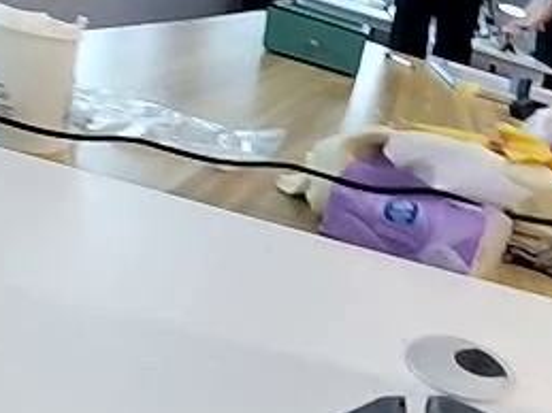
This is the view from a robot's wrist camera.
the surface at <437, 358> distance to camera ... 30.6 cm
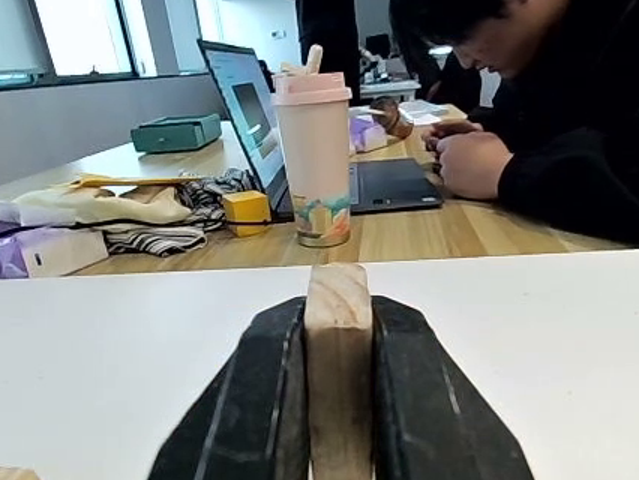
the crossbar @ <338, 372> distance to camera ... 8.3 cm
